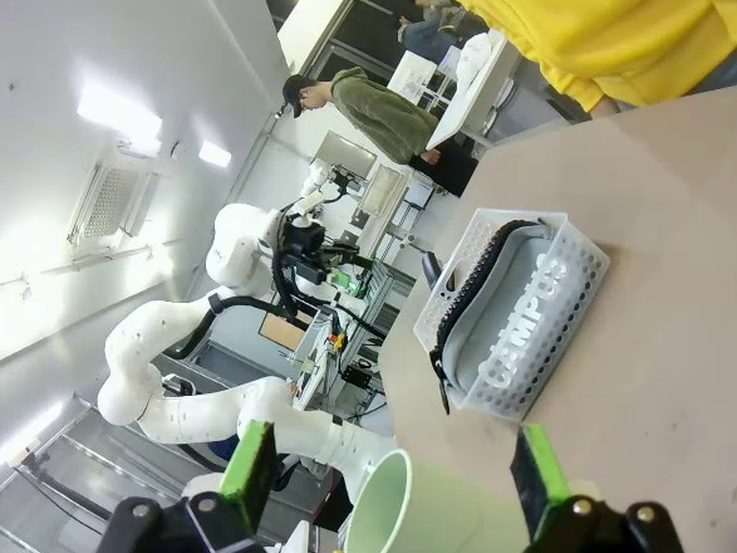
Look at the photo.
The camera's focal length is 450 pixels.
Operator: Find the cup and give the pixel.
Robot: (436,515)
Operator: At what distance from the camera does the spot at (91,118) appear?
Robot: 207.8 centimetres
Operator: Camera distance of the spot at (628,487)?
Robot: 26.1 centimetres
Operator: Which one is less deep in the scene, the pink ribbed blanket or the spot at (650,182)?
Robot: I don't see any pink ribbed blanket in this image.
